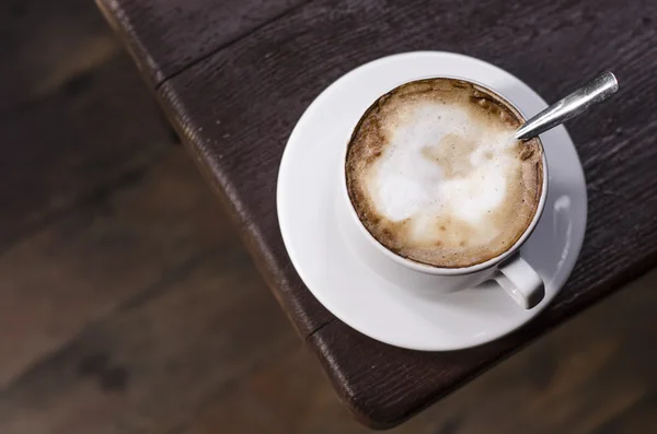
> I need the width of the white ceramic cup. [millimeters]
About 94 millimeters.
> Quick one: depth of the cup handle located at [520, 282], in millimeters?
About 490 millimeters.
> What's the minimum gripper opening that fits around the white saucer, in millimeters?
About 149 millimeters.
